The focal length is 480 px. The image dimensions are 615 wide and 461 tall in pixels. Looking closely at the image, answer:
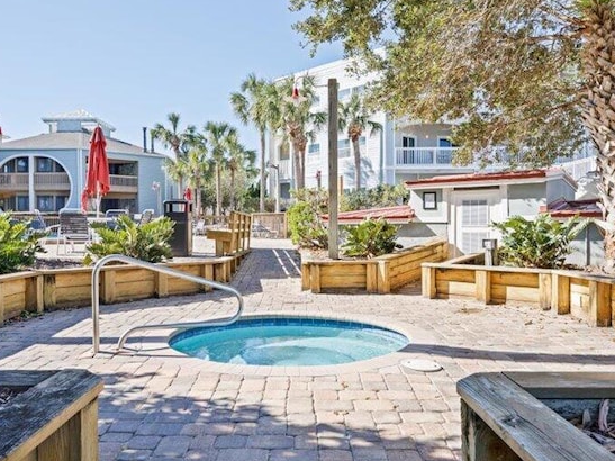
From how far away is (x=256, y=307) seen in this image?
672 centimetres

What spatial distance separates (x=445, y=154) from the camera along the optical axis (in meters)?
24.2

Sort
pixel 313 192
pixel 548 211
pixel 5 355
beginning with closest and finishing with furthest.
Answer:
1. pixel 5 355
2. pixel 548 211
3. pixel 313 192

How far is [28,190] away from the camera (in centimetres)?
2906

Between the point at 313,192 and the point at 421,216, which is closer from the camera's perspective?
the point at 421,216

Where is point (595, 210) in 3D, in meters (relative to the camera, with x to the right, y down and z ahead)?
(5.41, -0.37, 9.17)

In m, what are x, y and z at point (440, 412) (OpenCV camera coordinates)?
(0.89, 1.22, 3.25)

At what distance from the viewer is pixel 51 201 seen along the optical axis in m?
30.1

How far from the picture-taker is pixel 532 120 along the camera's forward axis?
7.96 meters

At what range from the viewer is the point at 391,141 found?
987 inches

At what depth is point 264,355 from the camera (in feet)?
18.3

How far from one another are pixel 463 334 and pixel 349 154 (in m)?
22.3

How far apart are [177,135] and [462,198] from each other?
27.8 meters

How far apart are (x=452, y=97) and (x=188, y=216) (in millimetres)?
6510

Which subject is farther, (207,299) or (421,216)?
(421,216)

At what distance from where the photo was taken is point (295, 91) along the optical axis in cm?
880

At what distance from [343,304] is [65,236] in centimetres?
760

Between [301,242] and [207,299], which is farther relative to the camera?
[301,242]

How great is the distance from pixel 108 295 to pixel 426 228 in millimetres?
7659

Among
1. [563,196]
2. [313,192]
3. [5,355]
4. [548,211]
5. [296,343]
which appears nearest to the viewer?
[5,355]

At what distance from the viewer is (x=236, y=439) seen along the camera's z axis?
283 centimetres

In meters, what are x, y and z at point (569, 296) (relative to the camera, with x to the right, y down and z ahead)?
(3.38, 0.85, 6.30)

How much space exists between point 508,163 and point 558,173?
163 centimetres
